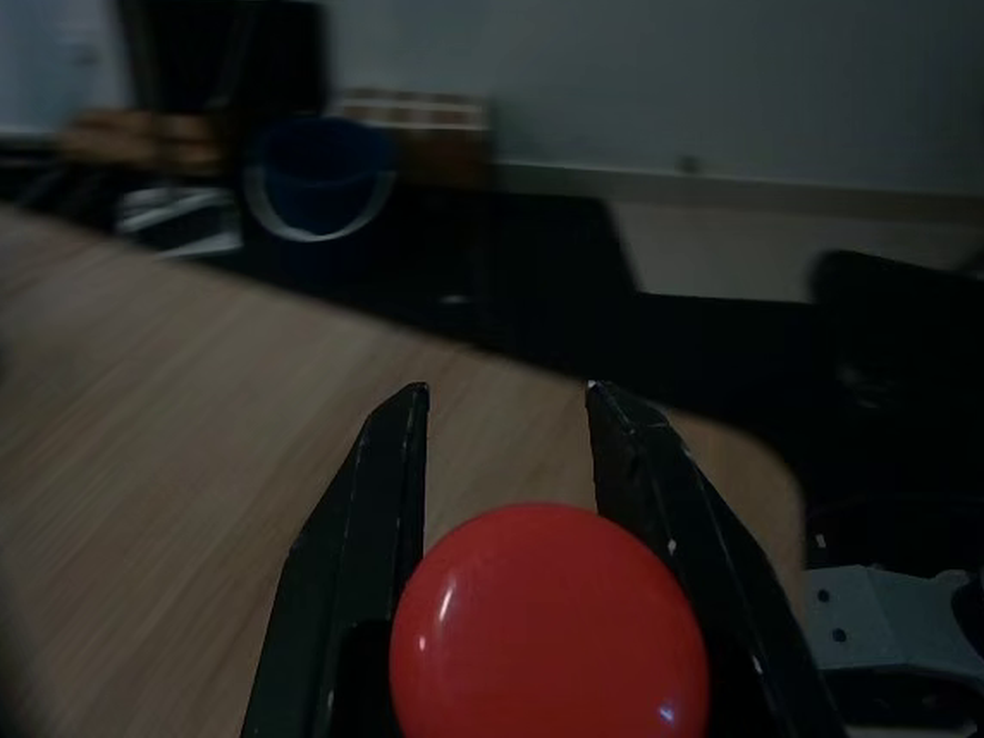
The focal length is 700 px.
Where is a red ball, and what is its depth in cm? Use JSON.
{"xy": [544, 627], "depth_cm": 5.9}
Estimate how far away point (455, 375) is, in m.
0.29
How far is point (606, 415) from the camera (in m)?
0.10
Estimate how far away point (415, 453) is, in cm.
8.5
